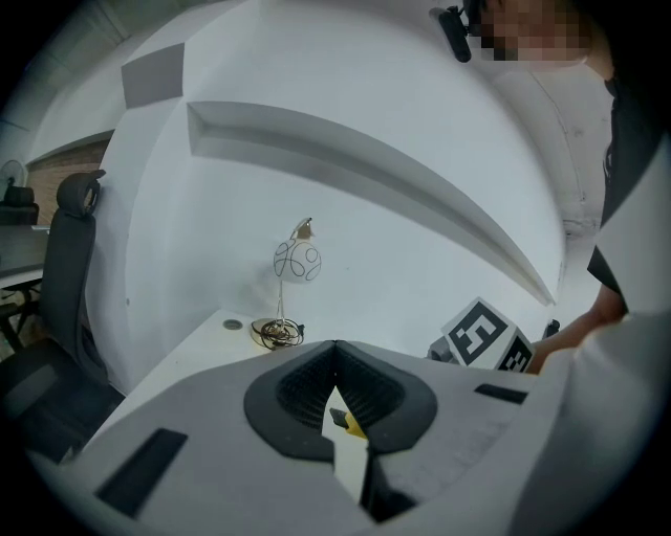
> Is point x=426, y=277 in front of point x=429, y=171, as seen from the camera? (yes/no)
No.
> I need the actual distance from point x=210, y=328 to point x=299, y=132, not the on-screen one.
74.4 cm.
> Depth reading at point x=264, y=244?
55.5 cm.
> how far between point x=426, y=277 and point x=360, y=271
35.6 cm.
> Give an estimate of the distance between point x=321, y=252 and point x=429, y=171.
51.0 cm.
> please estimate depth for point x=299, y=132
46.7 cm.
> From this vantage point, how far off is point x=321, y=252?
59.9 cm.
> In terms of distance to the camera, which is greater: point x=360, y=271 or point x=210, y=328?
Point x=360, y=271.
